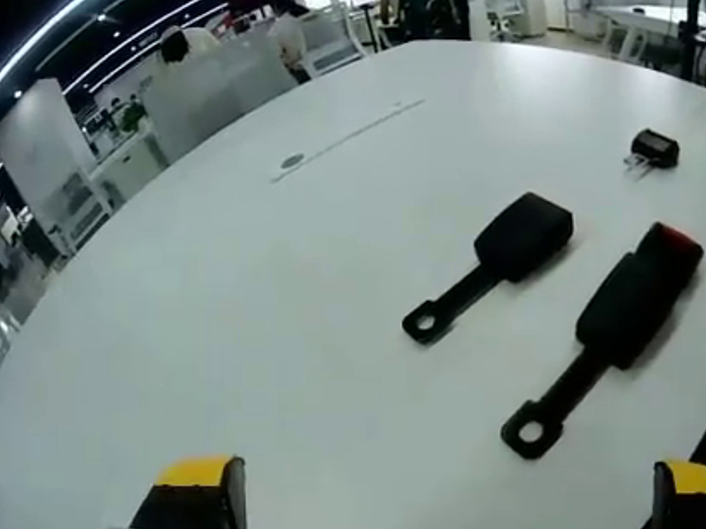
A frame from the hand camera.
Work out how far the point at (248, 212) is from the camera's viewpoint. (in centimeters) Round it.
The depth of the point at (248, 212) is 50 cm.

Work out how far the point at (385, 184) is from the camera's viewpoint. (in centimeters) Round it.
The depth of the point at (385, 184) is 42 cm.

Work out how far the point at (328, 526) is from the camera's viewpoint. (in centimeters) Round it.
The depth of the point at (328, 526) is 19 cm.

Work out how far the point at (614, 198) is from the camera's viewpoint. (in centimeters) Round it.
The depth of the point at (614, 198) is 28 cm.

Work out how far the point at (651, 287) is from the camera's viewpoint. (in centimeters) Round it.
The depth of the point at (651, 287) is 17 cm.

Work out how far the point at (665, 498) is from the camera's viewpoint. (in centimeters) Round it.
The depth of the point at (665, 498) is 5 cm.

